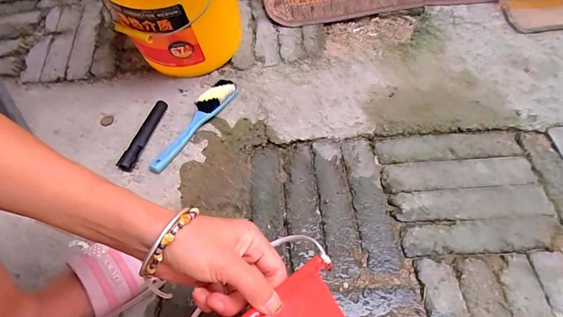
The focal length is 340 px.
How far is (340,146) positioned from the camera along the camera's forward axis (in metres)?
0.599

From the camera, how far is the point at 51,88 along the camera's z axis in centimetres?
73.0

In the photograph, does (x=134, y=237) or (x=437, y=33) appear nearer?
(x=134, y=237)

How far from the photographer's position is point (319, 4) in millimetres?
795

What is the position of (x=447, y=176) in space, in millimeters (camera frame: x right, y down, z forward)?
(270, 29, 558)

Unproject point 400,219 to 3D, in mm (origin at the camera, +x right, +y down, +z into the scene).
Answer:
(183, 93, 528)

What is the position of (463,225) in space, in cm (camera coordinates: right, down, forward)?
(27.4, 10.1, 51.7)

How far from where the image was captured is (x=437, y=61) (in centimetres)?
71.4

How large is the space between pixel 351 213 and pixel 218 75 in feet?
1.336

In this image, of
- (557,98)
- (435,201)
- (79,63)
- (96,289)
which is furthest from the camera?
(79,63)

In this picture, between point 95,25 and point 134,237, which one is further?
point 95,25

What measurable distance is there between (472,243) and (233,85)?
49.1 centimetres

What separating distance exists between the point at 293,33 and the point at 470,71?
37.7 cm

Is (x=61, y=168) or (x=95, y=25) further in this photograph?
(x=95, y=25)

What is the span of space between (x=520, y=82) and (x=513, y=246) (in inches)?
13.62

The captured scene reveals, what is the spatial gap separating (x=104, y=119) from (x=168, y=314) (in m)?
0.405

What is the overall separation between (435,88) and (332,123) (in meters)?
0.222

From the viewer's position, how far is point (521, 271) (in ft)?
1.552

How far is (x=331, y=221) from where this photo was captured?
0.526m

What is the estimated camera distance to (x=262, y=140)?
0.618 m

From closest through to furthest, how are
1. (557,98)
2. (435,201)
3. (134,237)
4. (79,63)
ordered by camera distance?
(134,237) → (435,201) → (557,98) → (79,63)

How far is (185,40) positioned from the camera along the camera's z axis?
25.07 inches

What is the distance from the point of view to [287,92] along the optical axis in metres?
0.687
